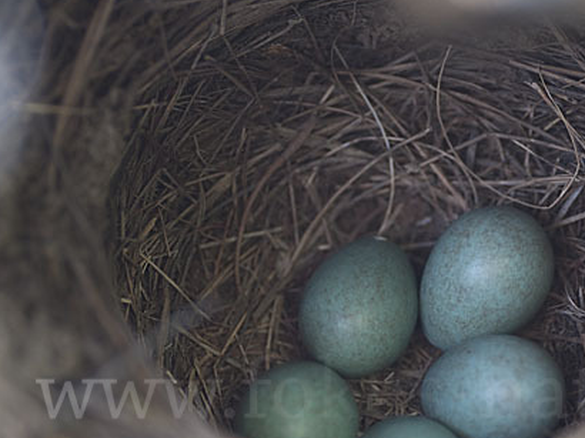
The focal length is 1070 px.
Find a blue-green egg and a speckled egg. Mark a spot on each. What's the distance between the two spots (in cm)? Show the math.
Blue-green egg: pixel (360, 307), depth ≈ 21.7 cm
Speckled egg: pixel (495, 393), depth ≈ 20.0 cm
Difference in the image plane ≈ 3.0 cm
Depth difference = 21.7 − 20.0 = 1.7 cm
Total distance = √(difference in the image plane² + depth difference²) = √(3.0² + 1.7²) = 3.4 cm
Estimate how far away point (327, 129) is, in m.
0.23
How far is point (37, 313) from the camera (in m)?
0.17
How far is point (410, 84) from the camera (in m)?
0.23
